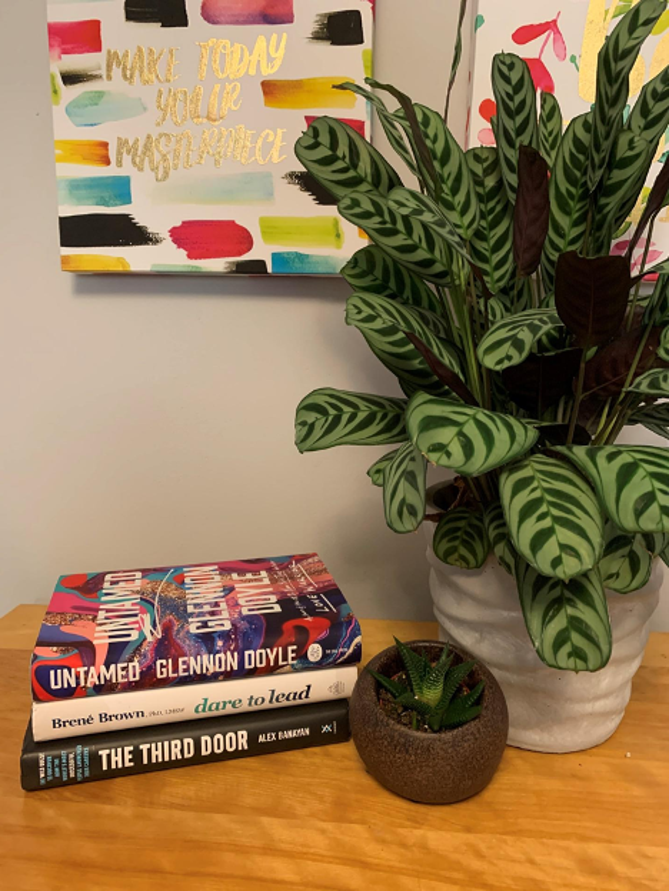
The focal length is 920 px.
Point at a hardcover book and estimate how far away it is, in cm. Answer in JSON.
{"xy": [182, 746], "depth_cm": 63.8}
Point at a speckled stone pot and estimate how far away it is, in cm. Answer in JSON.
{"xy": [423, 750], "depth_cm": 57.8}
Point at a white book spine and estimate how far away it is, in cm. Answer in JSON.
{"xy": [187, 703], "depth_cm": 64.0}
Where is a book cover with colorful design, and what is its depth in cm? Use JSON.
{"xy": [192, 626], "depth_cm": 65.8}
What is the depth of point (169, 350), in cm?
86.2
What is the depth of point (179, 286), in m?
0.843
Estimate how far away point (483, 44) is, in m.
0.755
